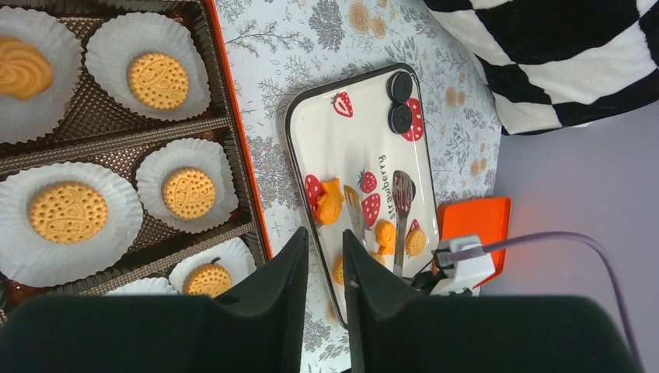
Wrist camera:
To come at the round golden cookie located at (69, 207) from its side facing away from the gripper, should you approach it from its right or left, in the camera's view?
left
If a tool sits on the left side of the round golden cookie in the camera's view and pushes it sideways, will the round golden cookie move away from the gripper?
no
